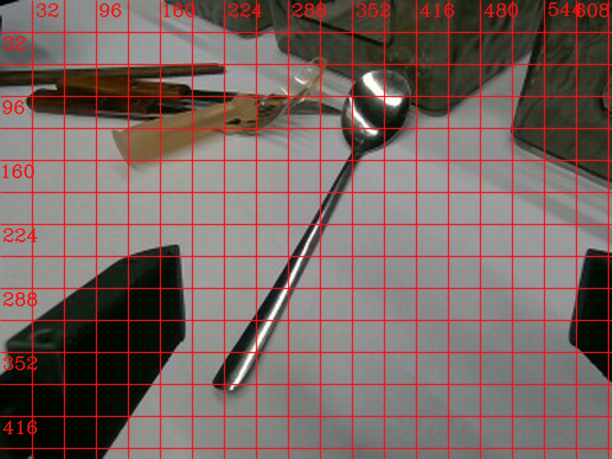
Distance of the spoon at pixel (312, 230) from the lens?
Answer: 18.7 cm
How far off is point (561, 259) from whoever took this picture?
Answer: 15.6 cm
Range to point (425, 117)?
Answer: 23.0 cm
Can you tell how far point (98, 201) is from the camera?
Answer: 22.5 cm
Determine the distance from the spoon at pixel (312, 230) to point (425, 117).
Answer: 10.0 cm
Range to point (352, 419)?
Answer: 13.1 cm
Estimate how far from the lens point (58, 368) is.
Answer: 5.7 cm
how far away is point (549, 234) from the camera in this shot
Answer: 16.5 cm
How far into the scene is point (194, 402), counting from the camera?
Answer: 14.4 cm
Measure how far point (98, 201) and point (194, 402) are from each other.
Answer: 13.0 cm
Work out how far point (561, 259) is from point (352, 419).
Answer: 10.2 cm
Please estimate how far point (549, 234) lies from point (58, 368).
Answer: 17.2 cm
